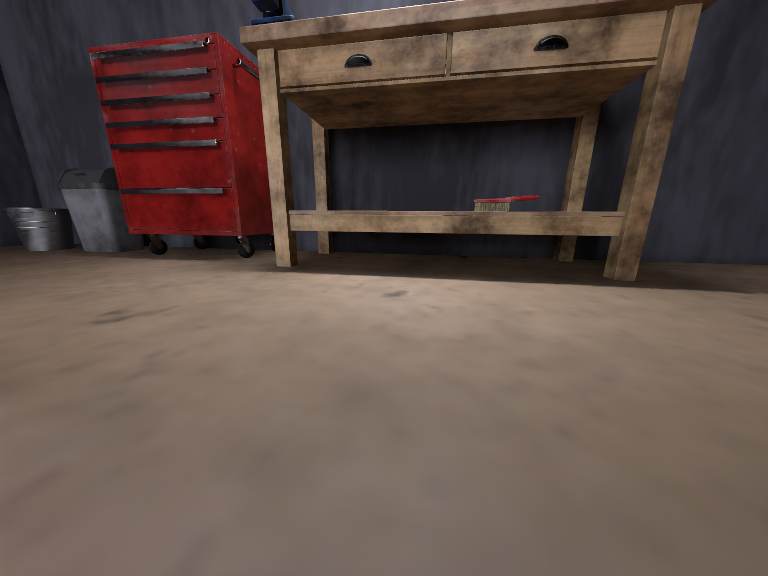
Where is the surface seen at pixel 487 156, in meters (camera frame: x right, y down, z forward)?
(0.565, -0.718, 1.485)

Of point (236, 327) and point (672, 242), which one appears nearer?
point (236, 327)

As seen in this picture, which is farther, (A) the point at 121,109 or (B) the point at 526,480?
(A) the point at 121,109

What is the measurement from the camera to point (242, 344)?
0.481m

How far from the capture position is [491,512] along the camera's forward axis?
0.209m

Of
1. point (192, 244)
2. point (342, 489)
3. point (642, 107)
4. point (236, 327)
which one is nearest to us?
point (342, 489)

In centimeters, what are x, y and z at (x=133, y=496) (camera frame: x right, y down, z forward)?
(-20.2, 16.8, 21.9)

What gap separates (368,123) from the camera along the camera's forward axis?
1415mm

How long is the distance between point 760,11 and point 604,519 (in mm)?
2215

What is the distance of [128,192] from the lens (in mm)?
1368

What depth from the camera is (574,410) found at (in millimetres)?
322

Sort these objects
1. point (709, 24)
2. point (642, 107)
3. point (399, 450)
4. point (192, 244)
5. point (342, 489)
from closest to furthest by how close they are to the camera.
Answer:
1. point (342, 489)
2. point (399, 450)
3. point (642, 107)
4. point (709, 24)
5. point (192, 244)

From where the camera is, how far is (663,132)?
0.876m

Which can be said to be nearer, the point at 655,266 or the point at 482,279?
the point at 482,279

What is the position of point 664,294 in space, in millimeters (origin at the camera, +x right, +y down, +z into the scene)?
(851, 20, 825)

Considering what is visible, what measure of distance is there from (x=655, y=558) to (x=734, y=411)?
27.5 cm

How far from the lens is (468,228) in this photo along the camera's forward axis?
1.073 m

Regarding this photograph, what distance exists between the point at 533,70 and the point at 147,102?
1.615 meters

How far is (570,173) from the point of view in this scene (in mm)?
1373

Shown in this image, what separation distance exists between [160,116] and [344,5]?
1093mm

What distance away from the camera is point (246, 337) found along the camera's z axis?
1.670ft

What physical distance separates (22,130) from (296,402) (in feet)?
10.644

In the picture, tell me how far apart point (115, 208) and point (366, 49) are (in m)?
1.723
